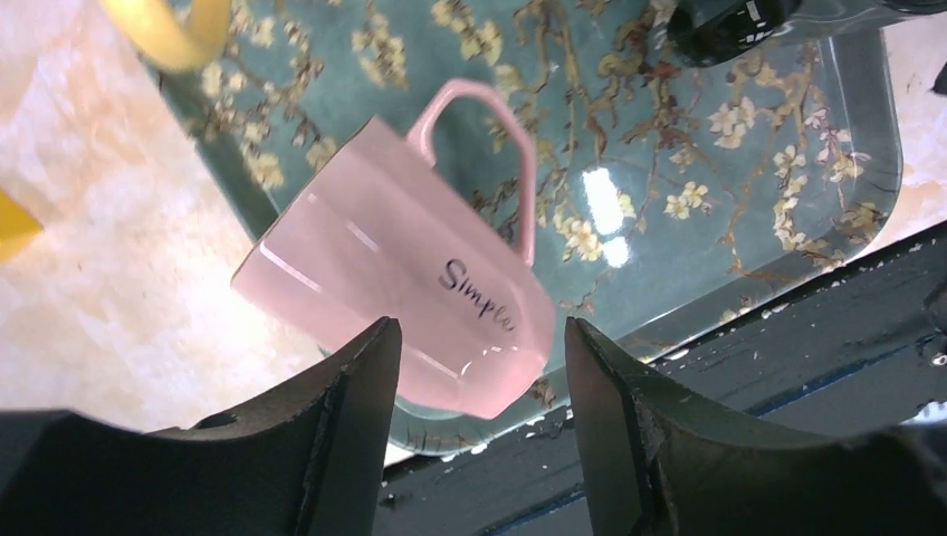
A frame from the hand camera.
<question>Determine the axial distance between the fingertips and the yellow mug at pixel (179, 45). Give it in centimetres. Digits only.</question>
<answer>4</answer>
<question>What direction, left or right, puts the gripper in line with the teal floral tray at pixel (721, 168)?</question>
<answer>right</answer>
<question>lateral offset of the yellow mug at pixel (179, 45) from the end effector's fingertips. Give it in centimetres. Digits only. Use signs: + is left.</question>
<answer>+8</answer>
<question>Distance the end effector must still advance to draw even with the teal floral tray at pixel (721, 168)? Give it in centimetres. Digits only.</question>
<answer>12</answer>
